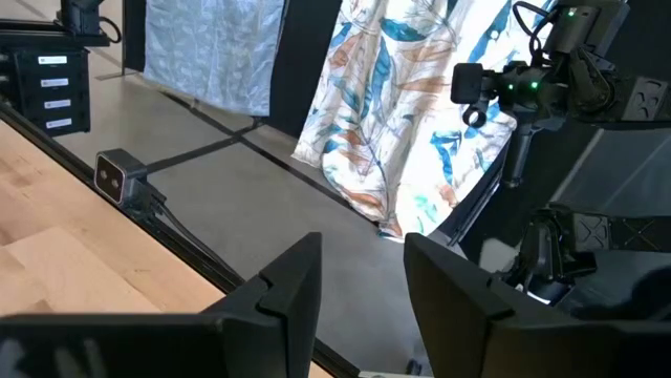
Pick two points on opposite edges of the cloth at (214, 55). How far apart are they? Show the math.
True size ≈ 92.2 cm
Opposite edges: (145, 53), (273, 58)
Size in the image = √((273 − 145)² + (58 − 53)²) = 128 px
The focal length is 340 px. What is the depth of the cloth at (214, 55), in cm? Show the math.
Distance from the camera = focal length × true size ÷ size in the image = 340 × 92.2 ÷ 128 = 244.9 cm
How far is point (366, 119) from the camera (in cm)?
217.8
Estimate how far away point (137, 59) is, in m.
2.591
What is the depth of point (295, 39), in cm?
244.2
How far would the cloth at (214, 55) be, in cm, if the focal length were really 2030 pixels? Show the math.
Distance from the camera = focal length × true size ÷ size in the image = 2030 × 92.2 ÷ 128 = 1462.2 cm
